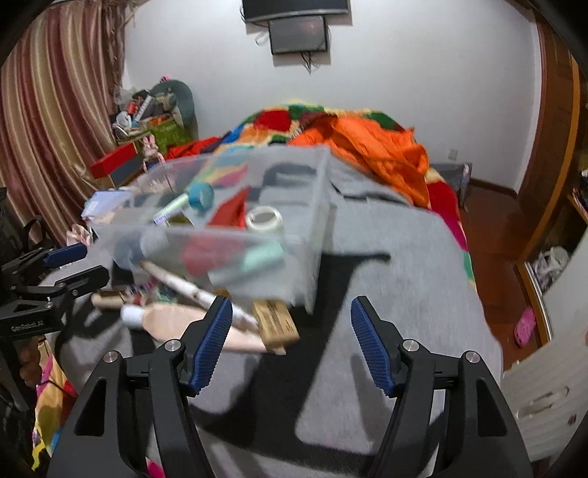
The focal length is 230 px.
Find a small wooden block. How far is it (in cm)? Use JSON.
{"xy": [276, 322], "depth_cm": 15.3}
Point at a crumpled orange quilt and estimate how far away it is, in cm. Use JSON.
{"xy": [382, 154], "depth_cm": 43.5}
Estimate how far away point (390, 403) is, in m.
0.110
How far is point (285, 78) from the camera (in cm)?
136.3
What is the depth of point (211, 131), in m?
1.764
